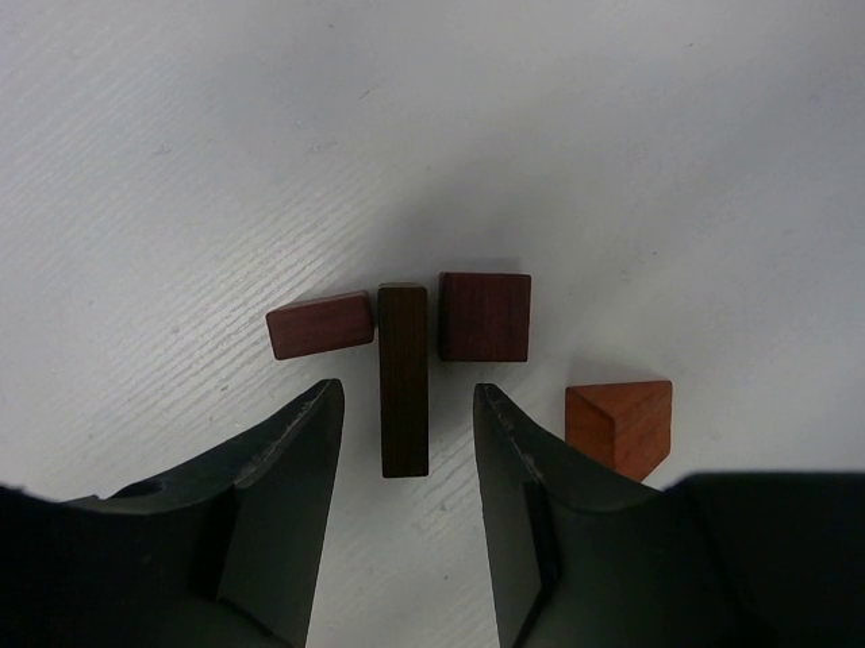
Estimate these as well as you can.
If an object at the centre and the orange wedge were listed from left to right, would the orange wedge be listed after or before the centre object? after
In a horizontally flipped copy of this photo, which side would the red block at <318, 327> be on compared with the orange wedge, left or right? right
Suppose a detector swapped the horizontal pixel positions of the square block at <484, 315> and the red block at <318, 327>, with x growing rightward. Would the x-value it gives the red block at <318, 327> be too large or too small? too large
